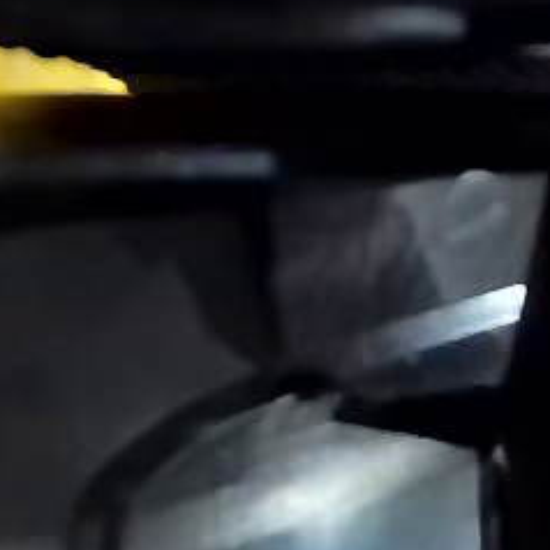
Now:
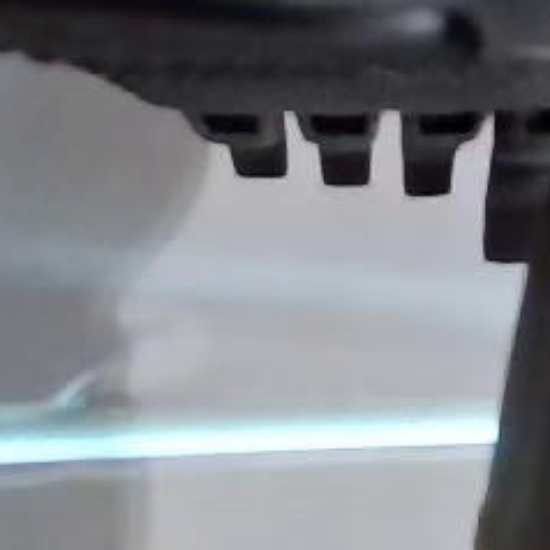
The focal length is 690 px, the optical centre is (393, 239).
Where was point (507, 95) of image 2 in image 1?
on the gripper
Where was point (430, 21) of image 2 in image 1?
on the gripper
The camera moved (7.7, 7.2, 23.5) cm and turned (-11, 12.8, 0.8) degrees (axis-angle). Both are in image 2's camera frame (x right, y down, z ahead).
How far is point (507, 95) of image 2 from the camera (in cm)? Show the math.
Match in image 1: it moves with the camera, so can't triangulate
Depth by eye: about 7.4 cm
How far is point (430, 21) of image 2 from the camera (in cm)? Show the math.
Match in image 1: it moves with the camera, so can't triangulate
Depth by eye: about 5.6 cm
